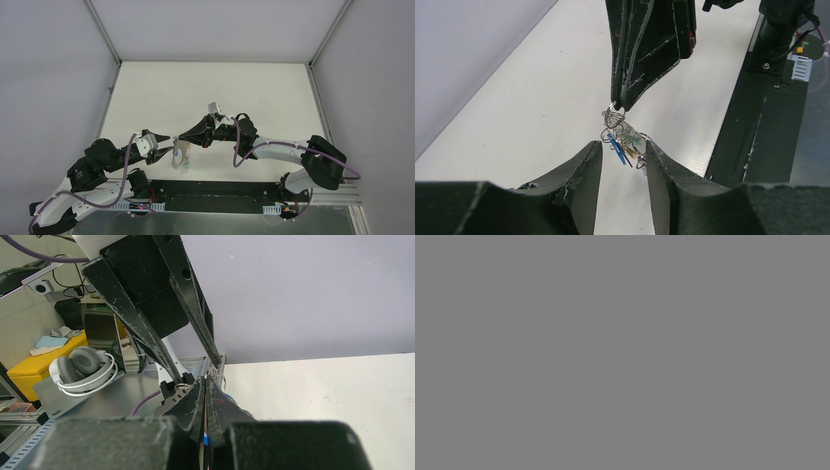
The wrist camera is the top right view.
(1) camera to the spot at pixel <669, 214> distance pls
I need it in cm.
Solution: I'd say 6.8cm.
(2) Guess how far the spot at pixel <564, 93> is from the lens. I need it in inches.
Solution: Depth: 22.5in.
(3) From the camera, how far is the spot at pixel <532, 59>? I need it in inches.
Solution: The camera is 26.5in from the spot at pixel <532, 59>.
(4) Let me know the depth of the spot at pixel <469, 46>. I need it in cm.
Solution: Roughly 60.8cm.
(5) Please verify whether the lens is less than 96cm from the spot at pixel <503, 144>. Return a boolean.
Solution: true
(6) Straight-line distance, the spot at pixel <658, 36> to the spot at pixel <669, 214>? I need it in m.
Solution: ~0.149m
